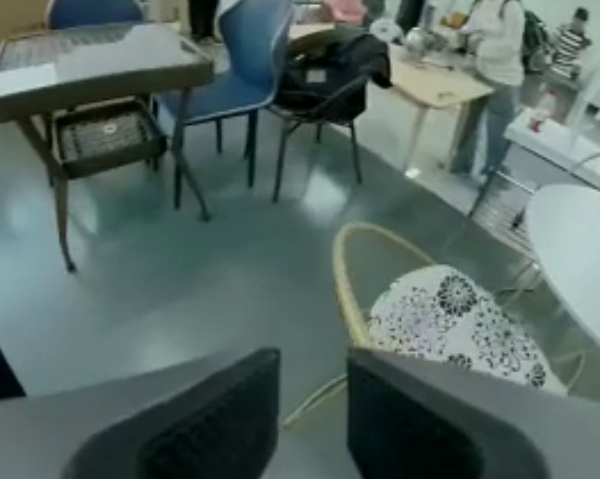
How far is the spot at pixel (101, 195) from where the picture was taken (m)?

1.402

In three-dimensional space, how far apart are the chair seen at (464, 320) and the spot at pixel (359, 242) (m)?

0.830

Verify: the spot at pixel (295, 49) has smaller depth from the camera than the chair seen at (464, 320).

no

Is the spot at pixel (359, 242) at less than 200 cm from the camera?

yes

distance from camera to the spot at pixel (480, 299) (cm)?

64.1

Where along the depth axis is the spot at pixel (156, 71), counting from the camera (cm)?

83.4

